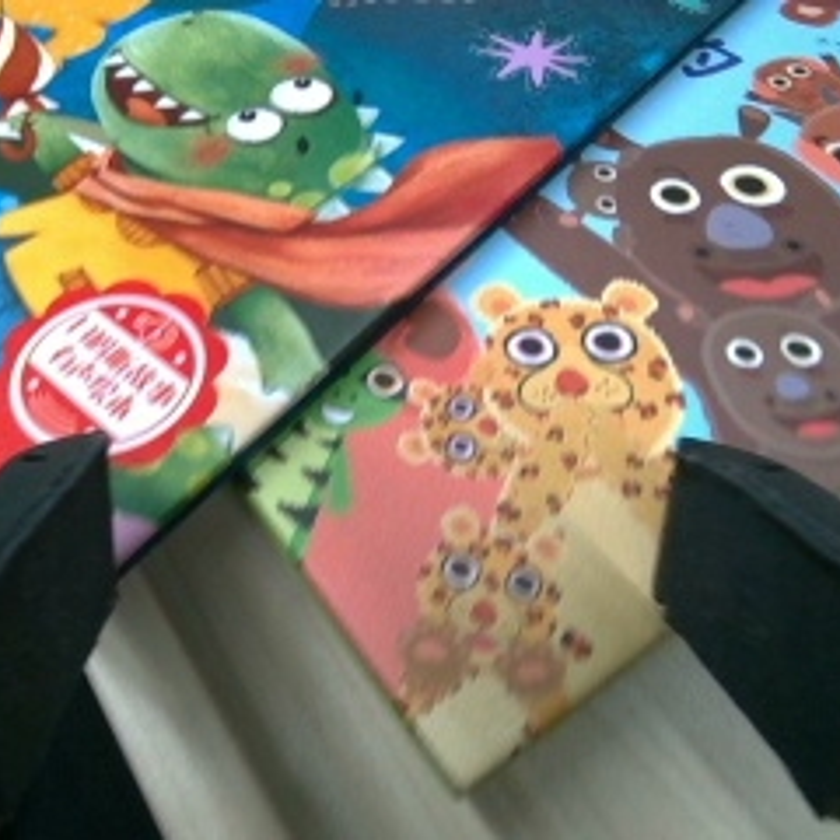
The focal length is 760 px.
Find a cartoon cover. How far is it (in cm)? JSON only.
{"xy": [761, 285], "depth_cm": 13.5}
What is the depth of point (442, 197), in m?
0.142
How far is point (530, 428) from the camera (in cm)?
12.1
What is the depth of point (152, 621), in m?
0.143
